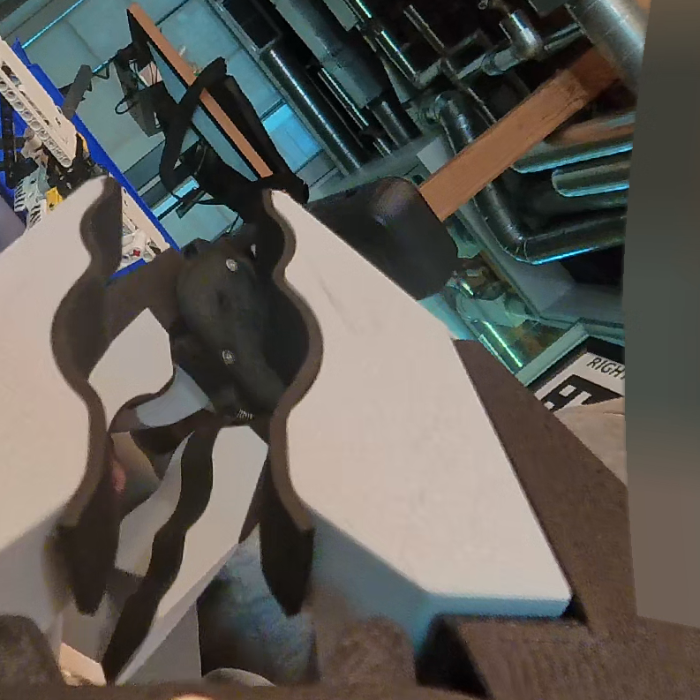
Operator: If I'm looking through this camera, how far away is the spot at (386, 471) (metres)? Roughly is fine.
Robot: 0.08 metres
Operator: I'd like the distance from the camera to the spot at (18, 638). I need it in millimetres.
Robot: 58 millimetres
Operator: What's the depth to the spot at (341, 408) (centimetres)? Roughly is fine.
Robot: 9 centimetres
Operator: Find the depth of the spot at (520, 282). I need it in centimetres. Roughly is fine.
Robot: 502 centimetres
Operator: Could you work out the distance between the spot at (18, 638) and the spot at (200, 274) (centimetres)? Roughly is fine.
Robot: 22 centimetres
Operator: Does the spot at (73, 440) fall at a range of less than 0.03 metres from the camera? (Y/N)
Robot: N
